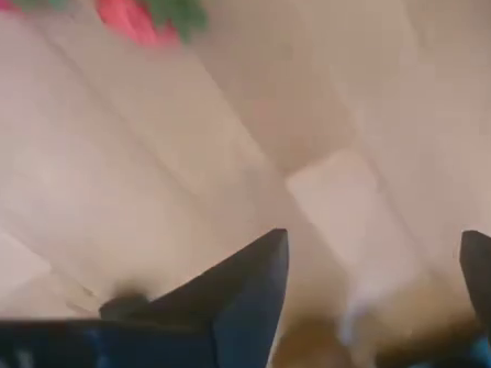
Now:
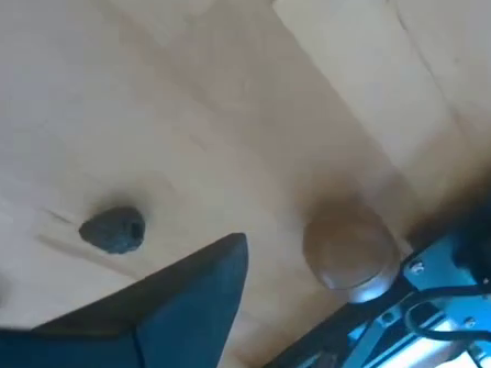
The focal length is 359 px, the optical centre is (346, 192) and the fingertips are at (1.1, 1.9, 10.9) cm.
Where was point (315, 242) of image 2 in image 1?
[285, 358]
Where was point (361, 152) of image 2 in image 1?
[340, 284]
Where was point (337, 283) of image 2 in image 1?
out of view
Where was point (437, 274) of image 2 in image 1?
out of view
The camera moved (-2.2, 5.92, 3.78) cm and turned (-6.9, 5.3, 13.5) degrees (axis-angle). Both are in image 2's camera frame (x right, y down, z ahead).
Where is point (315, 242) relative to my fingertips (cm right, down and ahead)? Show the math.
In image 1: (285, 358)
Lens distortion: small
With the camera's turn undone = (285, 358) rotated by (6.9, -5.3, -13.5) degrees = (289, 323)
Parallax in y = 323 − 242 = 81 px
Pixels from centre = 323 − 192 = 131 px
Depth = (focal length × move down − pixels from centre × move ahead) ÷ parallax = (359 × 5.92 − 131 × 3.78) ÷ 81 = (2125.28 − 495.18) ÷ 81 = 1630.1 ÷ 81 = 20.1 cm
Right of the camera = (x − centre x) × depth ÷ focal length = (315 − 346) × 20.1 ÷ 359 = -1.7 cm
Down from the camera = (y − centre y) × depth ÷ focal length = (242 − 192) × 20.1 ÷ 359 = 2.8 cm
From the fingertips = (right, down, depth) − fingertips = (-1.7, 2.8, 20.1) − (1.1, 1.9, 10.9) = (-2.8, 0.9, 9.2) cm
Between the fingers? no
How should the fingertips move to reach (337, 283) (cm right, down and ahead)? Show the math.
In image 1: out of view, so can't triangulate
Depth by eye ≈ 19.6 cm
Right of the camera = (x − centre x) × depth ÷ focal length = (337 − 346) × 19.6 ÷ 359 = -0.5 cm
Down from the camera = (y − centre y) × depth ÷ focal length = (283 − 192) × 19.6 ÷ 359 = 5.0 cm
From the fingertips = (right, down, depth) − fingertips = (-0.5, 5.0, 19.6) − (1.1, 1.9, 10.9) = (-1.6, 3.1, 8.7) cm
Between the fingers? no
